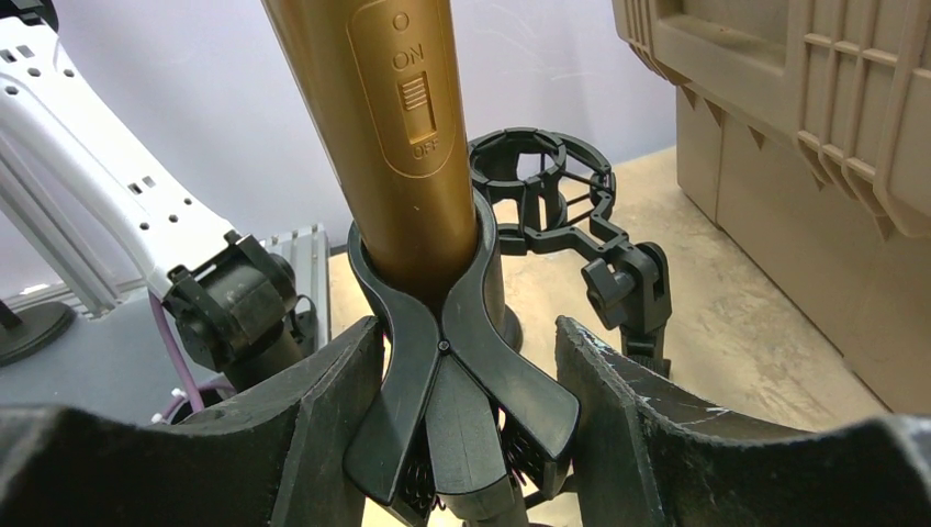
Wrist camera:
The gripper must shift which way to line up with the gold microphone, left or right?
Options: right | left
left

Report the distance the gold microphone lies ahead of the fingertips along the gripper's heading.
0.8 centimetres

